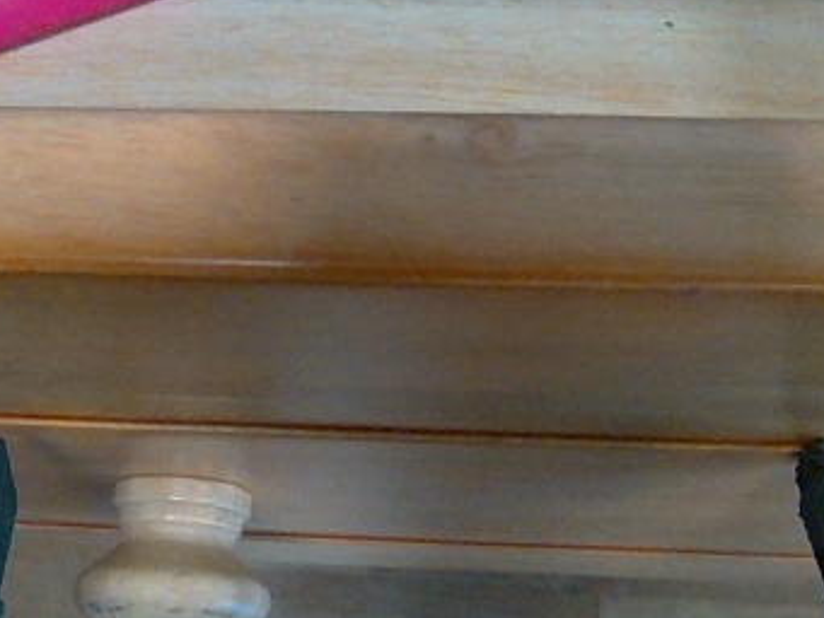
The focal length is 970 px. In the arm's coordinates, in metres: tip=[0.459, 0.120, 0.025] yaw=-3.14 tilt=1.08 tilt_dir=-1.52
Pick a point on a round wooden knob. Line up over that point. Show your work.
Round wooden knob: pixel (170, 558)
Where the gripper would land: (386, 463)
Offset right in the picture ≈ -0.024 m
Offset up in the picture ≈ -0.008 m
Picture right, in the arm's axes = (cos(yaw), sin(yaw)) = (cos(-3.14), sin(-3.14)) = (-1.000, -0.002)
Picture up, in the arm's axes = (-sin(yaw), cos(yaw)) = (0.002, -1.000)
Move = offset right × picture right + offset up × picture up = -0.024 × (-1.000, -0.002) + (-0.008) × (0.002, -1.000) = (0.024, 0.008) m
Goal = tip + move = (0.459, 0.120) + (0.024, 0.008) = (0.483, 0.128) m
Length of the move = √(0.024² + 0.008²) = 0.025 m
Lined up before the move (within 0.02 m)? 0.025 ≥ 0.02, so no
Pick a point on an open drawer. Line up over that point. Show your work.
Open drawer: pixel (310, 201)
Where the gripper would land: (386, 463)
Offset right in the picture ≈ -0.005 m
Offset up in the picture ≈ 0.006 m
Picture right, in the arm's axes = (cos(yaw), sin(yaw)) = (cos(-3.14), sin(-3.14)) = (-1.000, -0.002)
Picture up, in the arm's axes = (-sin(yaw), cos(yaw)) = (0.002, -1.000)
Move = offset right × picture right + offset up × picture up = -0.005 × (-1.000, -0.002) + 0.006 × (0.002, -1.000) = (0.005, -0.006) m
Goal = tip + move = (0.459, 0.120) + (0.005, -0.006) = (0.464, 0.114) m
Length of the move = √(0.005² + (-0.006)²) = 0.008 m
Lined up before the move (within 0.02 m)? 0.008 < 0.02, so yes
